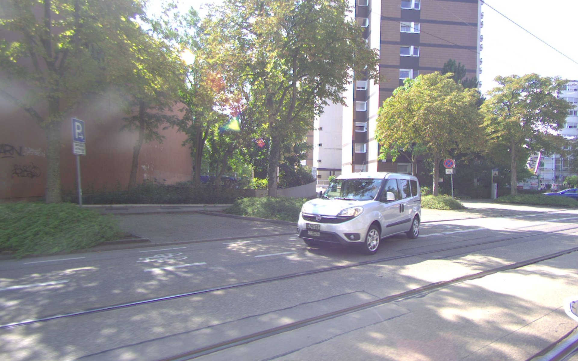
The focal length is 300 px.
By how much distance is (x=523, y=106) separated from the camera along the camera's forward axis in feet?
77.1

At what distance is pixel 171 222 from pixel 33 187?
8.24 metres

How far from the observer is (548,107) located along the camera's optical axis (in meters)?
23.1

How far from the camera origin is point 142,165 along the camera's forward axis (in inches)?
994

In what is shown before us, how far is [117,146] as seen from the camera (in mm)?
20856

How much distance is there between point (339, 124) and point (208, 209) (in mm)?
42347

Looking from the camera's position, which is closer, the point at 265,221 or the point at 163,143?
the point at 265,221

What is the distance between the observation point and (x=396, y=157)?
36277 millimetres

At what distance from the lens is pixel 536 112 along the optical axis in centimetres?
2299

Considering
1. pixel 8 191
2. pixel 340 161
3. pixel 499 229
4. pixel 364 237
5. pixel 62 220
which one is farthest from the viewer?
pixel 340 161

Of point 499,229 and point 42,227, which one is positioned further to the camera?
point 499,229

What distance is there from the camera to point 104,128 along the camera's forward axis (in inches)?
753

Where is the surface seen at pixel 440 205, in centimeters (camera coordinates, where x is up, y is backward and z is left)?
(-135, -1825, -921)

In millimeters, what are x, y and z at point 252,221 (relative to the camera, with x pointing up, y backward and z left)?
(-1332, -10553, 1379)

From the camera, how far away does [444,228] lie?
1004cm

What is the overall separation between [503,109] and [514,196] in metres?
7.17

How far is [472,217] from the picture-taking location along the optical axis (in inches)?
533

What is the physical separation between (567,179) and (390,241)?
60660 millimetres

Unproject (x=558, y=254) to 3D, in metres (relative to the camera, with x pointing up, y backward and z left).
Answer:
(-1.49, -6.40, -5.77)

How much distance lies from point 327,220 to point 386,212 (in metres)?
1.50

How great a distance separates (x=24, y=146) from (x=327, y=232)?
1400 cm

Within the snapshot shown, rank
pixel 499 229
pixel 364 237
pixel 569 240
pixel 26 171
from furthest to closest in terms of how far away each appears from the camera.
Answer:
1. pixel 26 171
2. pixel 499 229
3. pixel 569 240
4. pixel 364 237

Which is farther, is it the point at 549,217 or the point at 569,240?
the point at 549,217
